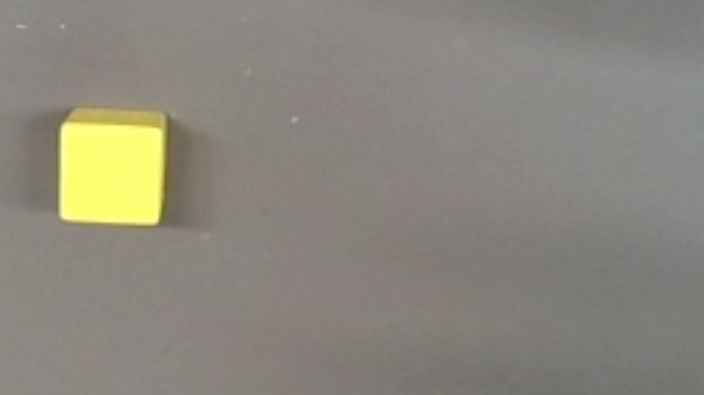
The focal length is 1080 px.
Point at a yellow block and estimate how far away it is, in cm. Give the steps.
Pixel: (115, 151)
Edges: (112, 109), (112, 223)
Apparent size = 223 - 109 = 114 px
Physical size: about 5.6 cm
Depth = focal length * physical size / apparent size = 1080 * 5.6 / 114 = 53.1 cm
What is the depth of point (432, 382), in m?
0.593
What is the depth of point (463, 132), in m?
0.566
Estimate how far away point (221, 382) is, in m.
0.595
